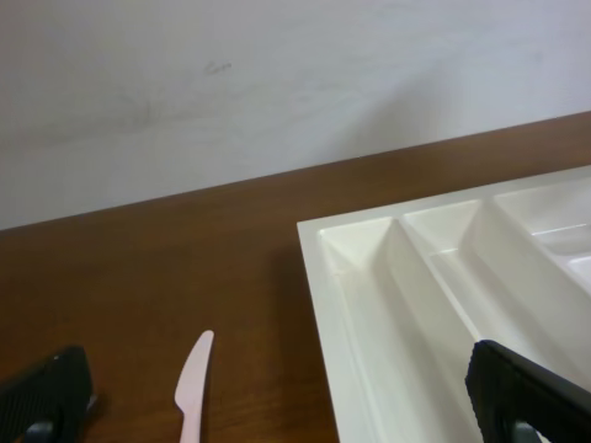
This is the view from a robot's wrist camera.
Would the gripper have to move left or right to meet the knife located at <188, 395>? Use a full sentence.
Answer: To reach the knife located at <188, 395>, the hand has to go left.
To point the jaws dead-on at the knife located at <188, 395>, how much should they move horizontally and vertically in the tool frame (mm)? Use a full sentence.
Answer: The alignment correction needed for the knife located at <188, 395> in gripper coordinates is 69mm left and 176mm down.
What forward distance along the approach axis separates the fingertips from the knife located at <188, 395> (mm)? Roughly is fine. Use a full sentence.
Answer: The approach-axis offset between the TCP and the knife located at <188, 395> is 140mm.
